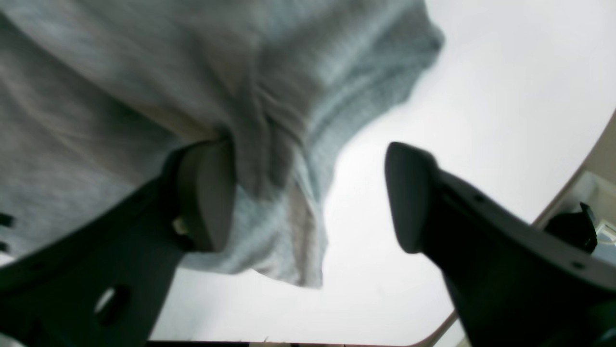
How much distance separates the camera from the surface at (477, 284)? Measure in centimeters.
about 6.3 cm
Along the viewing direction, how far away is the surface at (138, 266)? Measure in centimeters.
about 6.4 cm
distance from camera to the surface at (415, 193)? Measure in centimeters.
about 8.2 cm
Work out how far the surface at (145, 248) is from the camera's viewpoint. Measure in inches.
about 2.6 in
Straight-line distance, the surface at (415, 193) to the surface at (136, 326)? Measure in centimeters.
about 8.4 cm
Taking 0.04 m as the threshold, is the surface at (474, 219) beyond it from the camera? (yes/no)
yes
